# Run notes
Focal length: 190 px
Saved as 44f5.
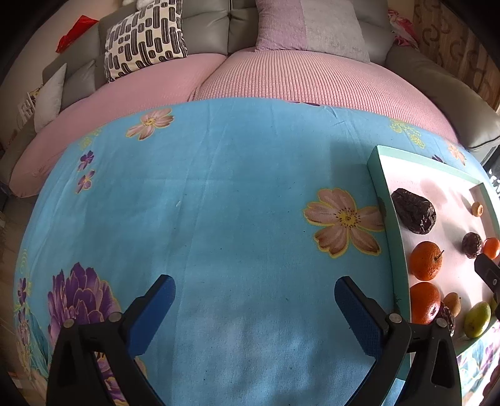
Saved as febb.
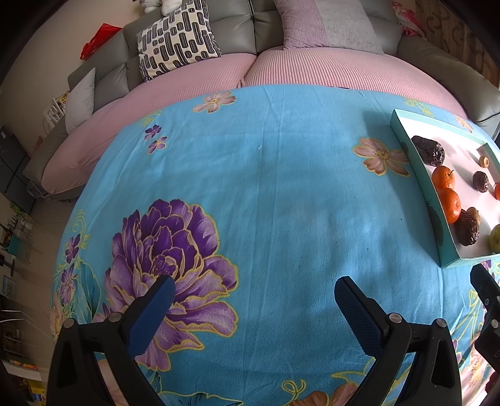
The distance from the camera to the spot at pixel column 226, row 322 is 14.5 cm.
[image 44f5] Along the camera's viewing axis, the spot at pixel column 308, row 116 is 23.7 cm out.
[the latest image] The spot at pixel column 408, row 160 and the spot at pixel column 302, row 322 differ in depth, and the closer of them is the spot at pixel column 302, row 322.
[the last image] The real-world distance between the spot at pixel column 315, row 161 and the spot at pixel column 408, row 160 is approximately 13.9 cm.
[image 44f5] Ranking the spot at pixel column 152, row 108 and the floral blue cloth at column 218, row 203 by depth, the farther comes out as the spot at pixel column 152, row 108.
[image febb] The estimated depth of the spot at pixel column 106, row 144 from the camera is 50.2 cm.
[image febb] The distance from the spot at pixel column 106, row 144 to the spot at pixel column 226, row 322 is 71.6 cm.
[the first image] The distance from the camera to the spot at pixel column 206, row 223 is 16.9 cm.
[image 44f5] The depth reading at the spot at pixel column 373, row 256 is 14.6 cm.
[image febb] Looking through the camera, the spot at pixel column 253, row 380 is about 11.4 cm away.
